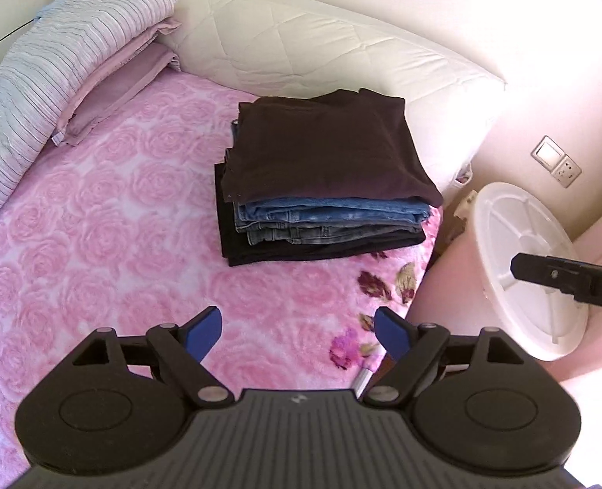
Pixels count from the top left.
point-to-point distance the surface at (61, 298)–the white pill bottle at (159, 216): not visible
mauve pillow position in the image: (117, 94)
